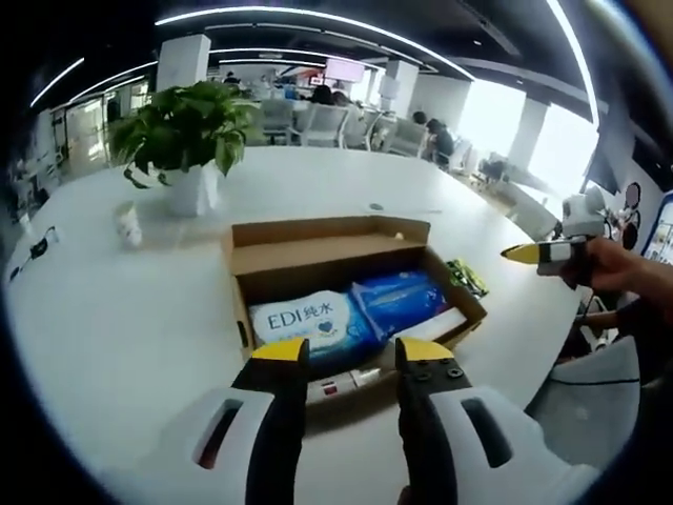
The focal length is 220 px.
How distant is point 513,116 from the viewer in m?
3.32

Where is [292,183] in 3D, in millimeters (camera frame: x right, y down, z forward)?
(-158, -183, 637)

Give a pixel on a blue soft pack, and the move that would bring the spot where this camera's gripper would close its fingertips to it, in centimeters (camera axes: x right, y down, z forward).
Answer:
[398,298], offset (7.2, 2.1, 16.4)

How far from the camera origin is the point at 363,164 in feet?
2.99

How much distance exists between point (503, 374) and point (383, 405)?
0.22m

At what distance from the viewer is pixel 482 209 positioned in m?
0.82

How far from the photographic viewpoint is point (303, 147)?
38.19 inches

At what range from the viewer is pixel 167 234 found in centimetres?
36.8

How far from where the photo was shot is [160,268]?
0.30m

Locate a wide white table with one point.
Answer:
(95, 316)

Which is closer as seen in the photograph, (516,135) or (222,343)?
(222,343)

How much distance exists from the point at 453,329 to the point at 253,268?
0.27 m

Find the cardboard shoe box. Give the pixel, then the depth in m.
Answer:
[347,279], 0.307 m

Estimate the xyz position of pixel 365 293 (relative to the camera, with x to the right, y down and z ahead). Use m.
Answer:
(0.026, 0.064, 0.292)

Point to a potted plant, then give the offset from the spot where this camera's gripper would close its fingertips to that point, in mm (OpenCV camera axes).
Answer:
(189, 142), offset (-287, -240, 182)

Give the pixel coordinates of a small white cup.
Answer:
[128, 223]

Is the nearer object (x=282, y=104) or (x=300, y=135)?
(x=300, y=135)

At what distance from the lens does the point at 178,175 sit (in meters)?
0.34

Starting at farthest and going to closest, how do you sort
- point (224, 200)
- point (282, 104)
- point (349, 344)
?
point (282, 104) > point (224, 200) > point (349, 344)

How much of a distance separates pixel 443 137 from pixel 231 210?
3.43 meters

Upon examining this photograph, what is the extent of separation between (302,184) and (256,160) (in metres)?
0.28

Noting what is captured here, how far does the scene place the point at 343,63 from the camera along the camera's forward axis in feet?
8.22
